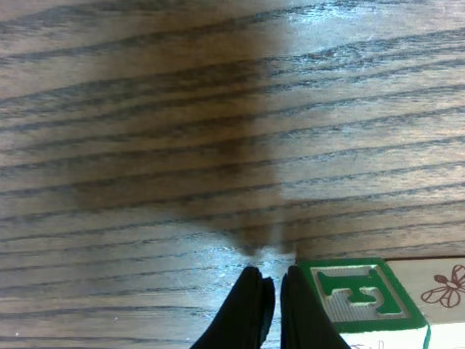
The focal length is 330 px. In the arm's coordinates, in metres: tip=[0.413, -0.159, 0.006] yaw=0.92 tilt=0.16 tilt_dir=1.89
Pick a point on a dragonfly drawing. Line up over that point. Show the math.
Dragonfly drawing: at (445, 295)
Going straight down, the gripper lands at: (258, 261)
Error right in the image ≈ 0.053 m
Error up in the image ≈ -0.001 m
Image right, in the arm's axes = (cos(yaw), sin(yaw)) = (cos(0.92), sin(0.92)) = (0.606, 0.796)
Image up, in the arm's axes = (-sin(yaw), cos(yaw)) = (-0.796, 0.606)
Move = error right * image right + error up * image up = 0.053 * (0.606, 0.796) + (-0.001) * (-0.796, 0.606) = (0.033, 0.042) m
New position = tip + move = (0.413, -0.159) + (0.033, 0.042) = (0.446, -0.117) m
Distance to move = sqrt(0.033^2 + 0.042^2) = 0.053 m
Lined up already (within 0.02 m)? 0.053 >= 0.02, so no
